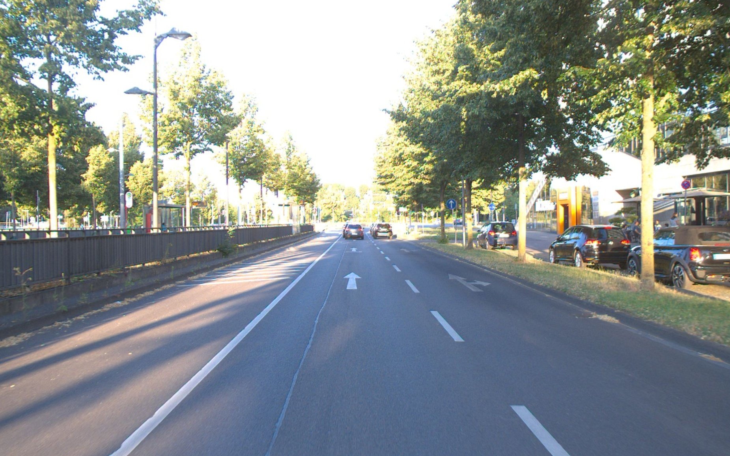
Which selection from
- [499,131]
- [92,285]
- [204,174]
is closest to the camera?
[92,285]

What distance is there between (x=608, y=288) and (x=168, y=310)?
9.14 metres

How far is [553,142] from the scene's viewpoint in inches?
883

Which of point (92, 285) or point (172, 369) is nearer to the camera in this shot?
point (172, 369)

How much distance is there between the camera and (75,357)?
299 inches

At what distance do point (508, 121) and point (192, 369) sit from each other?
18191 mm

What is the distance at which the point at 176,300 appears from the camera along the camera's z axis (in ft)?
43.3

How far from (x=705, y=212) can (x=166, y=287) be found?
98.9 feet

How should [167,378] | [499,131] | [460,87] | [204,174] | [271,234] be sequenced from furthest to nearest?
1. [204,174]
2. [271,234]
3. [499,131]
4. [460,87]
5. [167,378]

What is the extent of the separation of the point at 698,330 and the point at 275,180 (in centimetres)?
3619

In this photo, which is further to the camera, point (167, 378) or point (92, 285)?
point (92, 285)

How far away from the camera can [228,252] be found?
82.1 feet

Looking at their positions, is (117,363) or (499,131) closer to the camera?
(117,363)

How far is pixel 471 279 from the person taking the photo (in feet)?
59.9

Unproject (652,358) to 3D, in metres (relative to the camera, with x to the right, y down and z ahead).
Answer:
(3.50, 1.52, 7.75)

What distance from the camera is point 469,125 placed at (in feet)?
63.9

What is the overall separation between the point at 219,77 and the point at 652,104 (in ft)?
48.8

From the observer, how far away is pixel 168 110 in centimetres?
2209

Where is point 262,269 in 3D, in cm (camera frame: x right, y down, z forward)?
(-356, 137, 2208)

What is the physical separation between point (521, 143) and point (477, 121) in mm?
2868

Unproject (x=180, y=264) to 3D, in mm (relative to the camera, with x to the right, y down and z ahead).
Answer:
(-5484, 1043, 18990)

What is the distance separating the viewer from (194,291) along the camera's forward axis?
15.0m

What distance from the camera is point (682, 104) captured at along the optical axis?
14.6 m
